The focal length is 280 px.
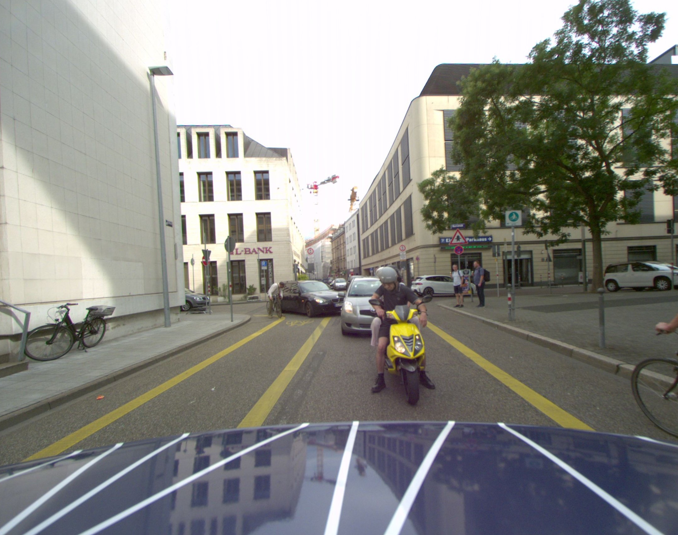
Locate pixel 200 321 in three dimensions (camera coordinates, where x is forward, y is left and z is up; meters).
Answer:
(12.13, 5.70, -2.27)

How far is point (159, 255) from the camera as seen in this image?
9.87 metres

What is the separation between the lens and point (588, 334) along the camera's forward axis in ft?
19.4

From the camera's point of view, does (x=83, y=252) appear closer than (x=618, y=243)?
Yes

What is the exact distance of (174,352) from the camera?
23.0 ft

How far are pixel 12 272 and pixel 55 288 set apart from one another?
84 centimetres

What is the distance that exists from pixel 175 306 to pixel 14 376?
18.7 feet

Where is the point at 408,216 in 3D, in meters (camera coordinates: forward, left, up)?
(30.06, -7.56, 5.45)

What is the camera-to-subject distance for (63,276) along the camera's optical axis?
6.63 metres

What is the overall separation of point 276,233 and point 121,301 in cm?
1751

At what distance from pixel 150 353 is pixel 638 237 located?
38.7 metres

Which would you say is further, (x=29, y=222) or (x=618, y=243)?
(x=618, y=243)

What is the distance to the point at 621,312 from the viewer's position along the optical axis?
25.9ft

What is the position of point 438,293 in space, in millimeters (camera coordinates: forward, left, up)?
(17860, -6540, -1705)

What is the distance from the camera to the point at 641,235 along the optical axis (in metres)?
25.6

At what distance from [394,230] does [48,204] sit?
33214 mm

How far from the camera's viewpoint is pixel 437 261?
2532 cm

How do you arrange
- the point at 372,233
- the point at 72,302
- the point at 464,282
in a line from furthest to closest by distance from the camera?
the point at 372,233
the point at 464,282
the point at 72,302

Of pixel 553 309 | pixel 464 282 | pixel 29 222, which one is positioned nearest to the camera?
pixel 29 222

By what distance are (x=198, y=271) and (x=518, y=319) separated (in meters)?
24.3

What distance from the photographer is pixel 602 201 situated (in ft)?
40.9

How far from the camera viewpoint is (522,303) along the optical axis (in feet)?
38.7
